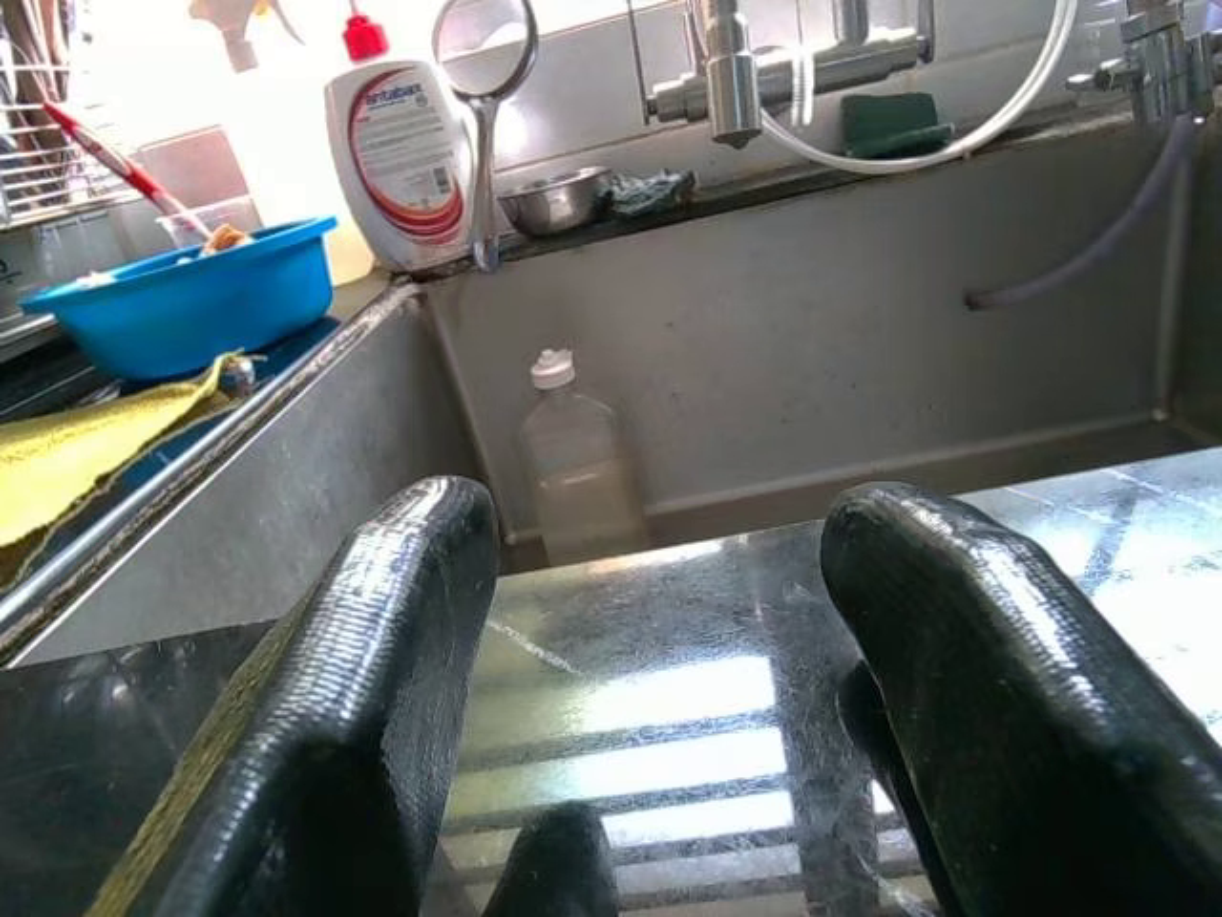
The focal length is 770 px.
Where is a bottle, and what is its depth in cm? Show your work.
Pixel: (577, 469)
Endpoints: (529, 462), (624, 443)
Apparent size = √((624 − 529)² + (462 − 443)²) = 97 px
True size ≈ 6.6 cm
Distance from the camera = focal length × true size ÷ apparent size = 770 × 6.6 ÷ 97 = 52.4 cm
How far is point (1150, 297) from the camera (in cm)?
52.7
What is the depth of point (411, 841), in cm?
6.5
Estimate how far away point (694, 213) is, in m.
0.511
